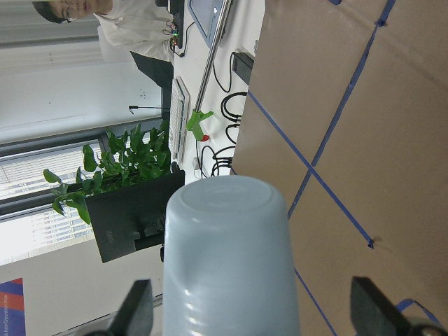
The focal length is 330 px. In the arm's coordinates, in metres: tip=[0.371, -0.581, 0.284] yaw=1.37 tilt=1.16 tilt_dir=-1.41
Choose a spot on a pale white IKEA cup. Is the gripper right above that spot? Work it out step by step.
Pale white IKEA cup: pixel (229, 285)
Going straight down, the gripper lands at: (249, 285)
Offset right in the picture ≈ 0.008 m (as if seen from straight overhead; perspective puts the point's pixel left of the landing spot)
Offset up in the picture ≈ 0.013 m
Picture right, in the arm's axes = (cos(yaw), sin(yaw)) = (cos(1.37), sin(1.37)) = (0.199, 0.980)
Picture up, in the arm's axes = (-sin(yaw), cos(yaw)) = (-0.980, 0.199)
Move = offset right × picture right + offset up × picture up = 0.008 × (0.199, 0.980) + 0.013 × (-0.980, 0.199) = (-0.011, 0.010) m
New position = tip + move = (0.371, -0.581) + (-0.011, 0.010) = (0.360, -0.571) m
Distance to move = √((-0.011)² + 0.010²) = 0.015 m
Lined up (within 0.02 m)? 0.015 < 0.02, so yes
